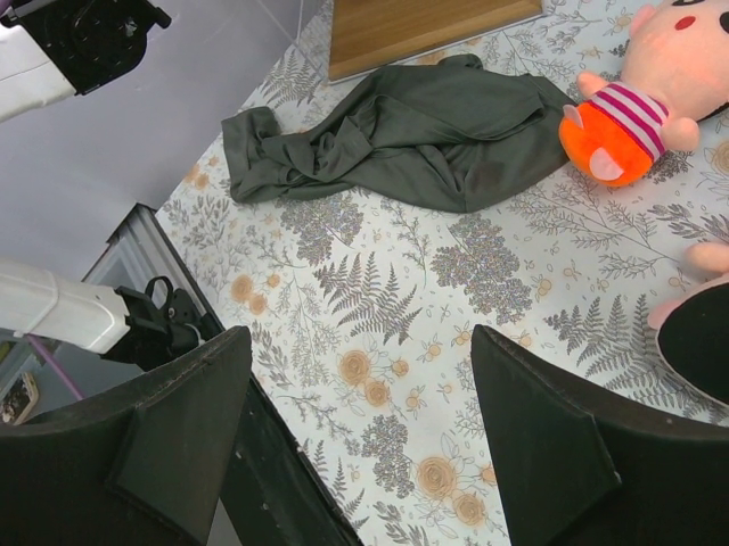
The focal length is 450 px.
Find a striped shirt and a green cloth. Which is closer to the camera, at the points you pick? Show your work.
Striped shirt: pixel (641, 116), depth ≈ 37.7 cm
Green cloth: pixel (451, 135), depth ≈ 50.8 cm
Compare the depths: 37.7 < 50.8
Closer to the camera: striped shirt
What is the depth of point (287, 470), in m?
0.528
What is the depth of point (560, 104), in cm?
48.0
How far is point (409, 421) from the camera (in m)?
0.476
